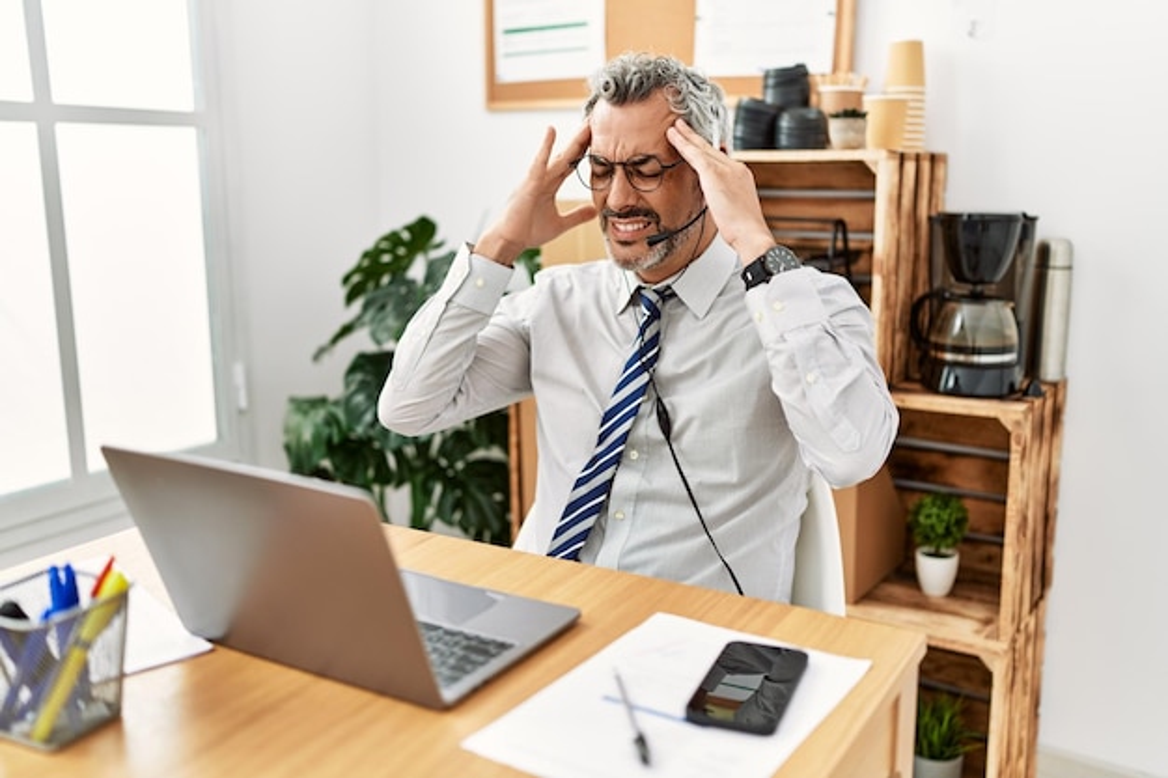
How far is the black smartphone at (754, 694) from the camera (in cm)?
98.1
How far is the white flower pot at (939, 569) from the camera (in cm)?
230.3
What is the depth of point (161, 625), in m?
1.116
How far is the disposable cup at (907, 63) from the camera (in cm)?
226.8
